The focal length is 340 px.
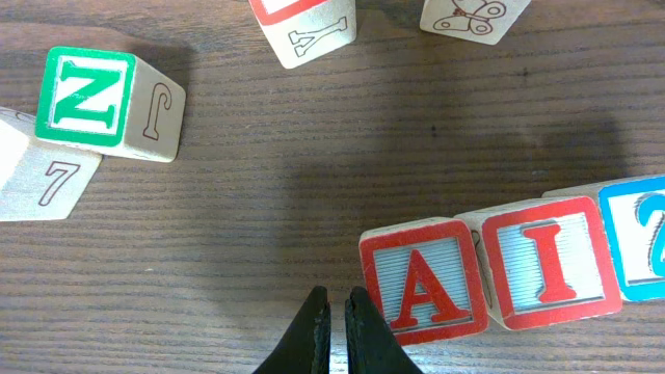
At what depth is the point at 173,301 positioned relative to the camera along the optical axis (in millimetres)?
125

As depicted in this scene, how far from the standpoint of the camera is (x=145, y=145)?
11.0 centimetres

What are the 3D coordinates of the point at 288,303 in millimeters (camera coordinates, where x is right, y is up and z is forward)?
(-17, -42, 121)

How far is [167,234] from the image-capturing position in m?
0.13

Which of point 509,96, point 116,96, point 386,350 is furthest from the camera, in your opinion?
point 509,96

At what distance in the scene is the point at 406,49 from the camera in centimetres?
12.4

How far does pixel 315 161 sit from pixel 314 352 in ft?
0.24

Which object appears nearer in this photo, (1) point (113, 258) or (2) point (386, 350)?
(2) point (386, 350)

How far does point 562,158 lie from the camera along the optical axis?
0.12 meters

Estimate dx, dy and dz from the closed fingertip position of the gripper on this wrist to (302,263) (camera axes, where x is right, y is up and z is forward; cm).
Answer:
(-1.1, 0.7, 2.7)

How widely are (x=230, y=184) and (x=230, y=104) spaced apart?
0.03 metres

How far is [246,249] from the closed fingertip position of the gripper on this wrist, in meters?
0.04

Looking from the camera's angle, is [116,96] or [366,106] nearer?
[116,96]

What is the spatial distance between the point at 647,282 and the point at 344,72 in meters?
0.11

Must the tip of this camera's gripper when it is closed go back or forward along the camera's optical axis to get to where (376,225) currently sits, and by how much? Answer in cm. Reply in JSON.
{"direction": "forward", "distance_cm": 2.5}

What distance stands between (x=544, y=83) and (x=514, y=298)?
0.08 metres

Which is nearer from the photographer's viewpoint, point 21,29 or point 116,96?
point 116,96

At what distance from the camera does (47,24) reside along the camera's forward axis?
0.14 metres

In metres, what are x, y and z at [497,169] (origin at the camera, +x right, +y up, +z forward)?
(0.057, 0.006, 0.119)

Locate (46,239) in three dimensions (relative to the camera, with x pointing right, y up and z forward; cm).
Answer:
(-11.3, -2.0, 13.1)

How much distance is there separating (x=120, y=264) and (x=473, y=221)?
4.98 inches

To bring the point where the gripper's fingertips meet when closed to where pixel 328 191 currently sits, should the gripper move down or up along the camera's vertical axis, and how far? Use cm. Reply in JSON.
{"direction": "up", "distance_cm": 3.2}

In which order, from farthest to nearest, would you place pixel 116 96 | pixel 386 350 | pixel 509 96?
pixel 509 96 → pixel 116 96 → pixel 386 350

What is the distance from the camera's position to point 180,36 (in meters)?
0.13

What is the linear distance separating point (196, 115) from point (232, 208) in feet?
0.13

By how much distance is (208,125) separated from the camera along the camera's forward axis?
0.13 meters

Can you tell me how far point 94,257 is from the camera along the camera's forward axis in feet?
0.42
